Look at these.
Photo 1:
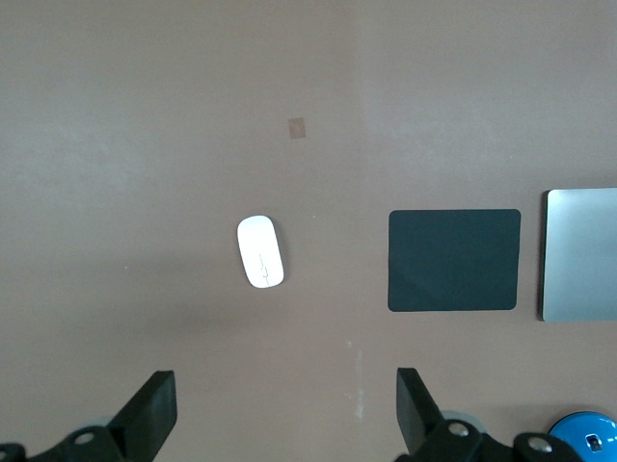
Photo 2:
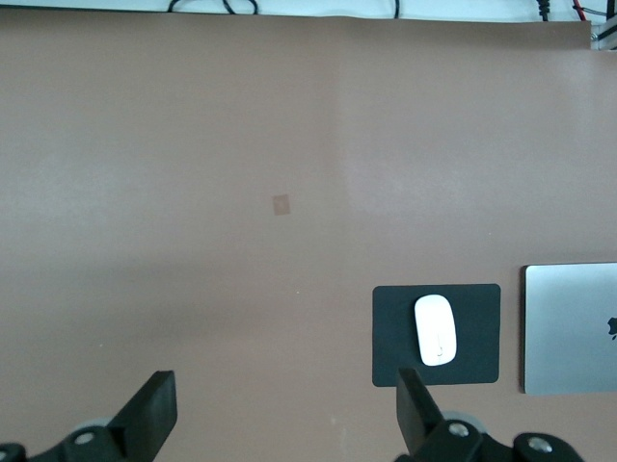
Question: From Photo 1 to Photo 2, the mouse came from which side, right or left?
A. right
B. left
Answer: B. left

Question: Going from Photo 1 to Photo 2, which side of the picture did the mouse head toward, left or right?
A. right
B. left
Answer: A. right

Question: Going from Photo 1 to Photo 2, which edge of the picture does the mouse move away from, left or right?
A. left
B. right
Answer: A. left

